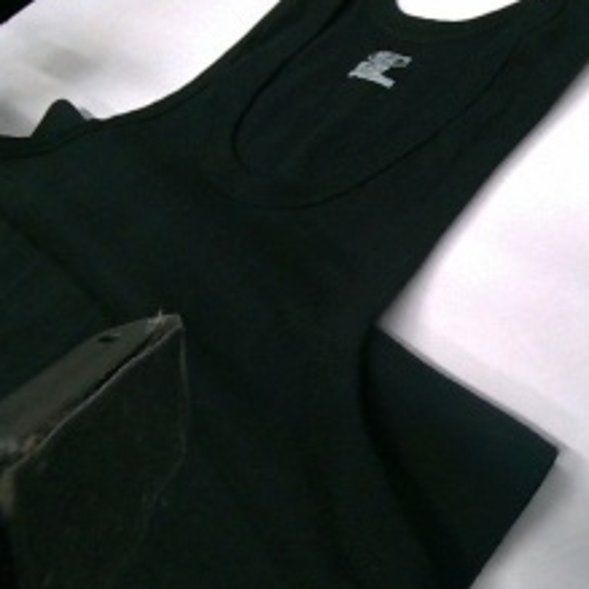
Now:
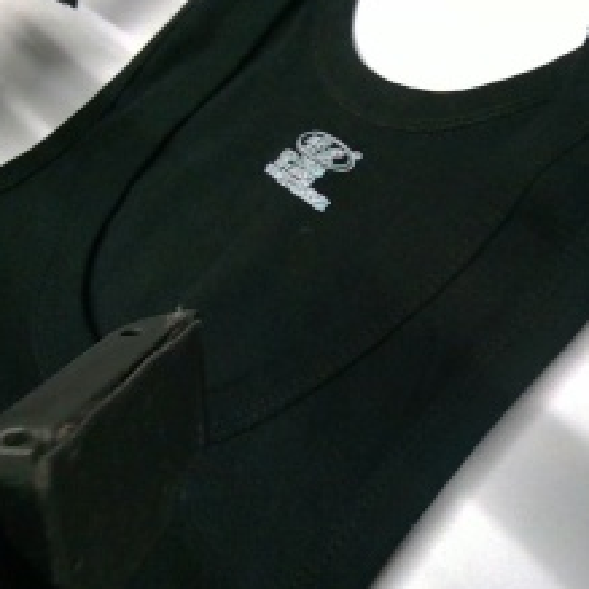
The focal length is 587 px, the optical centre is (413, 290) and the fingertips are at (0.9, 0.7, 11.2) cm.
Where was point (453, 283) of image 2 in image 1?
[464, 112]
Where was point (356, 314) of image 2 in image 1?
[415, 129]
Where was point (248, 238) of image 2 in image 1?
[342, 107]
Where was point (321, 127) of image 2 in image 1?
[383, 48]
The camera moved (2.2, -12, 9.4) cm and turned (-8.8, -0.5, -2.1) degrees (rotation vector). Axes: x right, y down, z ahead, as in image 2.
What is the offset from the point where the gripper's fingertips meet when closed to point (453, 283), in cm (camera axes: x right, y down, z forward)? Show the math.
In image 1: (464, 112)
Lens distortion: small
Without the rotation = (464, 112) rotated by (8.8, 0.5, 2.1) degrees = (481, 10)
Shift in y = 10 - 283 = -273 px
Pixels from centre = 10 - 290 = -280 px
Depth = (focal length × move down - pixels from centre × move ahead) / shift = (587 × (-12) - (-280) × 9.4) / (-273) = (-7044 - (-2632)) / (-273) = -4412 / (-273) = 16.2 cm
Right of the camera = (x - centre x) × depth / focal length = (453 - 413) × 16.2 / 587 = 1.1 cm
Down from the camera = (y - centre y) × depth / focal length = (283 - 290) × 16.2 / 587 = -0.2 cm
From the fingertips = (right, down, depth) - fingertips = (1.1, -0.2, 16.2) - (0.9, 0.7, 11.2) = (0.2, -0.9, 5.0) cm
Would the fingertips close on that exact spot? no
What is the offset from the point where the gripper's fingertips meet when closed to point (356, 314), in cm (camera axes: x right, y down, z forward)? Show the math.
In image 1: (415, 129)
Lens distortion: small
Without the rotation = (415, 129) rotated by (8.8, 0.5, 2.1) degrees = (428, 27)
Shift in y = 27 - 314 = -287 px
Pixels from centre = 27 - 290 = -263 px
Depth = (focal length × move down - pixels from centre × move ahead) / shift = (587 × (-12) - (-263) × 9.4) / (-287) = (-7044 - (-2472.2)) / (-287) = -4571.8 / (-287) = 15.9 cm
Right of the camera = (x - centre x) × depth / focal length = (356 - 413) × 15.9 / 587 = -1.5 cm
Down from the camera = (y - centre y) × depth / focal length = (314 - 290) × 15.9 / 587 = 0.7 cm
From the fingertips = (right, down, depth) - fingertips = (-1.5, 0.7, 15.9) - (0.9, 0.7, 11.2) = (-2.4, 0.0, 4.7) cm
Would the fingertips close on that exact spot? no
